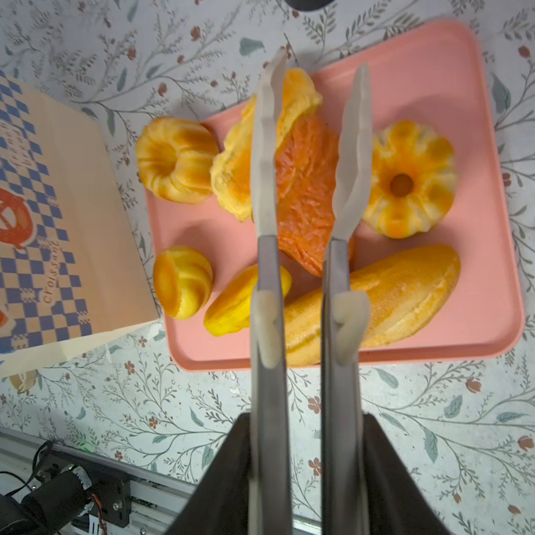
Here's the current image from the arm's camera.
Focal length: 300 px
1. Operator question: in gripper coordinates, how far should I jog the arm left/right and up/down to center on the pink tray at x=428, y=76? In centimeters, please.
10.9 cm to the right and 10.4 cm up
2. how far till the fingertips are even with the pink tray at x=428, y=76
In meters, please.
0.241 m
